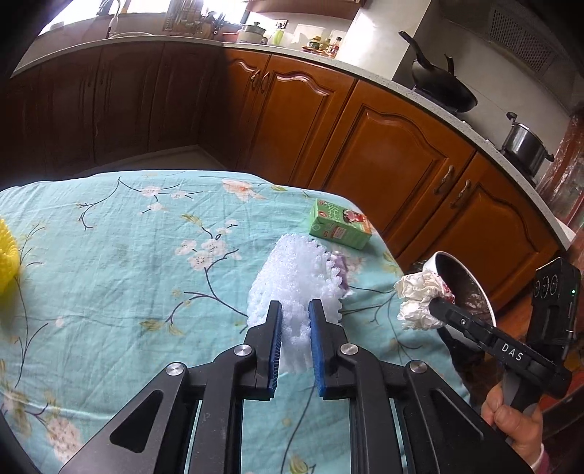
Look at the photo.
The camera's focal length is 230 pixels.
The green carton at <333, 222> has a width of 5.2 centimetres.
From where the picture was taken, the green carton at <333, 222> is about 31.0 centimetres away.
From the viewpoint of this photo, the turquoise flowered cloth at <138, 270> is 18.9 centimetres away.
